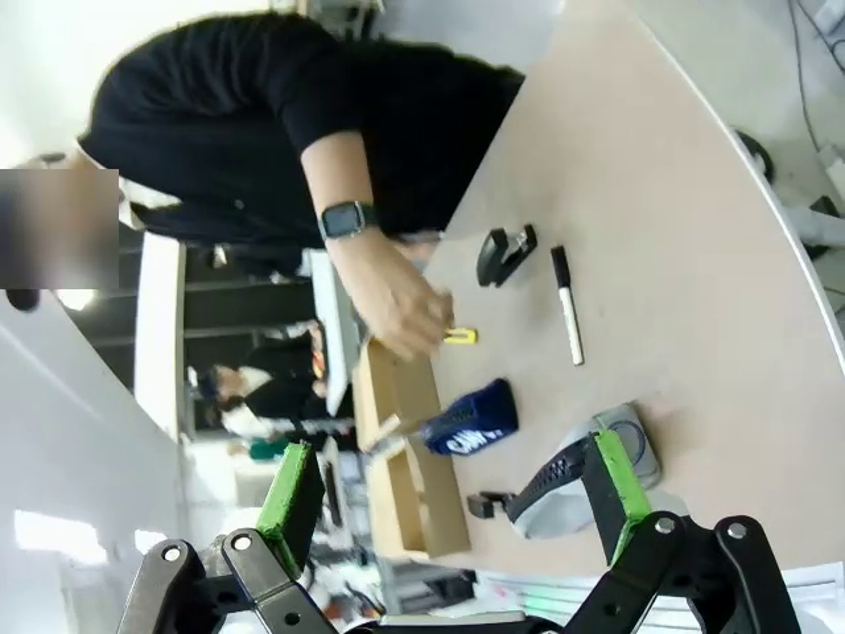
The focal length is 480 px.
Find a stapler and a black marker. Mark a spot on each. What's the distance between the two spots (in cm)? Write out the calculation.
Stapler: at (506, 251), depth ~ 59.9 cm
Black marker: at (559, 256), depth ~ 53.4 cm
Gap in the image plane ~ 5.3 cm
Depth gap = 59.9 - 53.4 = 6.5 cm
Distance = sqrt(gap in the image plane**2 + depth gap**2) = sqrt(5.3**2 + 6.5**2) = 8.4 cm
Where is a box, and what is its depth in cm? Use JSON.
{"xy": [427, 509], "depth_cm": 85.1}
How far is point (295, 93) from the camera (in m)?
0.529
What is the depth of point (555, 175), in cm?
53.5
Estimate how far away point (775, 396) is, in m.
0.286
